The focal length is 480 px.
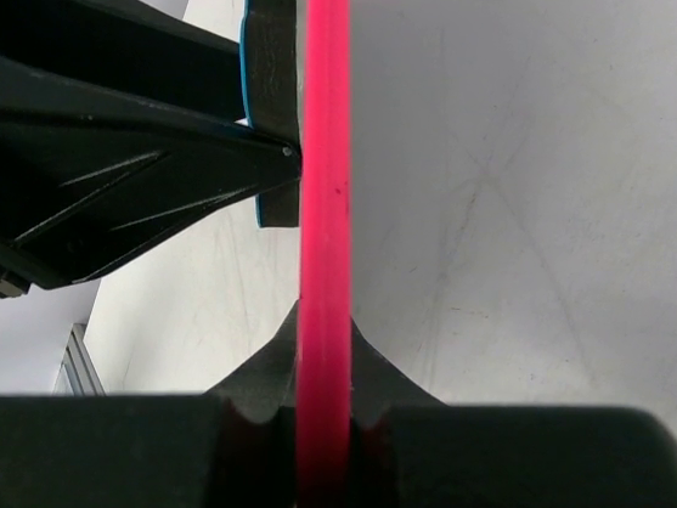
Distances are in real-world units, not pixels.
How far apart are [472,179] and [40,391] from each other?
837mm

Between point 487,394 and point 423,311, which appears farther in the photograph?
point 423,311

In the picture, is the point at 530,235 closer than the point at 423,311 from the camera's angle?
Yes

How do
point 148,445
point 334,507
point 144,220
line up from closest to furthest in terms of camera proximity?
point 148,445 < point 334,507 < point 144,220

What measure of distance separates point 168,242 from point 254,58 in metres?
0.471

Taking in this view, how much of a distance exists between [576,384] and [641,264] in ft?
0.185

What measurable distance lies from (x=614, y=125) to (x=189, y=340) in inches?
15.79

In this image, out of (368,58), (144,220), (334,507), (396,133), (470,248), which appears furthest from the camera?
(368,58)

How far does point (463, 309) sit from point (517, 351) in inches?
1.42

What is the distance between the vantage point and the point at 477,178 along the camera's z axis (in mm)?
261

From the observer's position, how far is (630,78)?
0.697 ft

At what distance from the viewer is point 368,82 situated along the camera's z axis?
1.129 feet

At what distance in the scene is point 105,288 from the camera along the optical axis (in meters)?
0.704

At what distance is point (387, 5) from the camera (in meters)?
0.347

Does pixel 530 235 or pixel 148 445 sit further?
pixel 530 235

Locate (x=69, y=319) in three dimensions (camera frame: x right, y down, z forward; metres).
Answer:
(-0.453, 0.110, 0.780)

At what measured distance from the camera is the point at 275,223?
154mm

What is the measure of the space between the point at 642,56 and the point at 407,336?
0.175m

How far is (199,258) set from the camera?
487 millimetres

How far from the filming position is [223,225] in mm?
465

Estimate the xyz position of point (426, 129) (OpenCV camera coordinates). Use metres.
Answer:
(0.054, -0.077, 0.294)

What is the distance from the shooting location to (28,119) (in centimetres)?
10.7

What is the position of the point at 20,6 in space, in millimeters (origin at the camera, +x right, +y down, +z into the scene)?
(-89, -69, 129)
